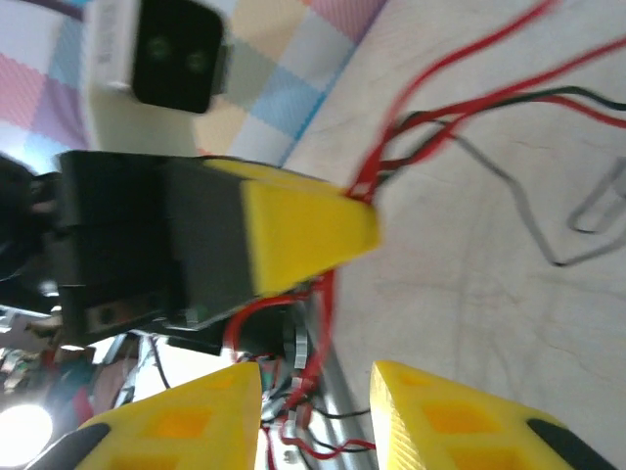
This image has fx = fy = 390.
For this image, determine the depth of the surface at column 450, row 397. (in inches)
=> About 2.8 inches
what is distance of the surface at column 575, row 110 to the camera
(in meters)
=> About 0.243 meters
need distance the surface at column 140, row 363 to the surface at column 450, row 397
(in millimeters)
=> About 993 millimeters
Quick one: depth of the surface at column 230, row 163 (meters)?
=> About 0.156 meters
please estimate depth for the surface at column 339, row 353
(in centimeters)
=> About 34.9 centimeters
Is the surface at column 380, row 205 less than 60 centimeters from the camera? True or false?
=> True
